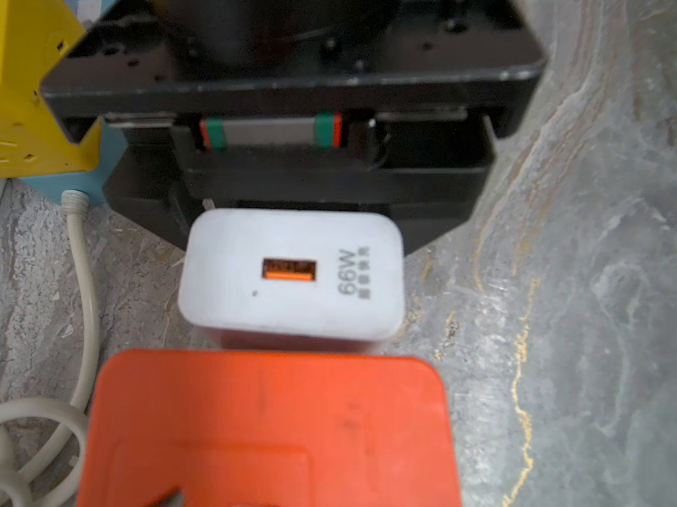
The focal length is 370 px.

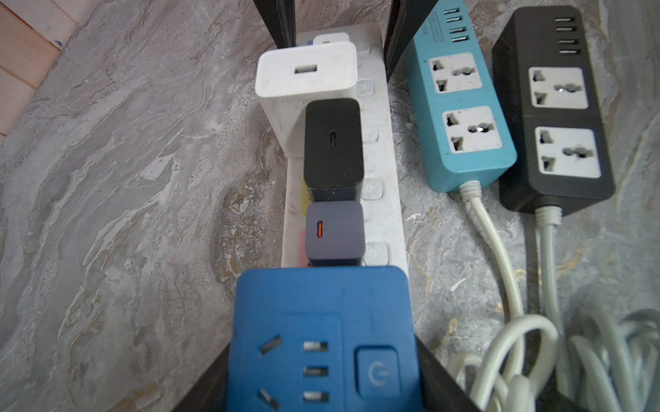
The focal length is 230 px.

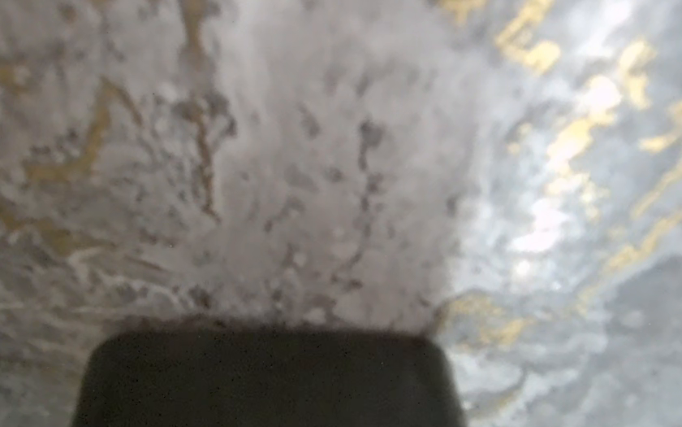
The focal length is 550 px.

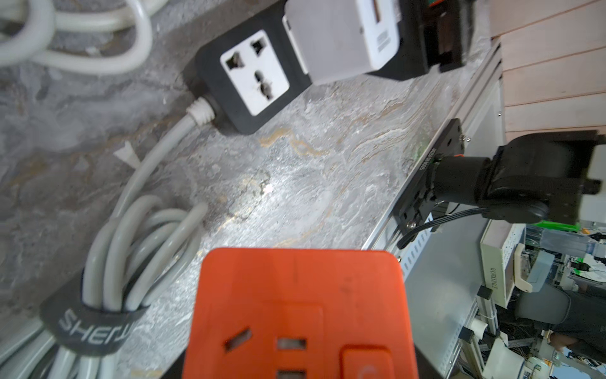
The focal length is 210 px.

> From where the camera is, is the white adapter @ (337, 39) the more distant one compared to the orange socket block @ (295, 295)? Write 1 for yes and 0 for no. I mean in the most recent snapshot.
1
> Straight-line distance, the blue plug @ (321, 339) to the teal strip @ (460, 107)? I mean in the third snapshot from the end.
17.9 cm.
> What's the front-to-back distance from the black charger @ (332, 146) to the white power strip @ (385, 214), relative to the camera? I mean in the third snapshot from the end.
2.3 cm.
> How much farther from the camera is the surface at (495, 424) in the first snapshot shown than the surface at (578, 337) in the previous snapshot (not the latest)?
9.8 cm.
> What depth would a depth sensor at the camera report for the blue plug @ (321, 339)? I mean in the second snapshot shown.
7.5 cm.
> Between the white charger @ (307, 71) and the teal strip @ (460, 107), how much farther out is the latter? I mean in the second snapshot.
3.7 cm.
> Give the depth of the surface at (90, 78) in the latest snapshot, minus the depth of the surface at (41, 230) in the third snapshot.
5.1 cm.
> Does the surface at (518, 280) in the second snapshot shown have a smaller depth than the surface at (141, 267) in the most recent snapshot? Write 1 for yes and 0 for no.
0
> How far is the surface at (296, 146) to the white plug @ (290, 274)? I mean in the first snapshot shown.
2.7 cm.
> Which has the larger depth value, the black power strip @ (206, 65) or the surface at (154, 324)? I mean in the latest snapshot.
The surface at (154, 324).
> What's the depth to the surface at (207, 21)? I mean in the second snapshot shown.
28.5 cm.
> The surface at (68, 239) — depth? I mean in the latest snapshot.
11.6 cm.
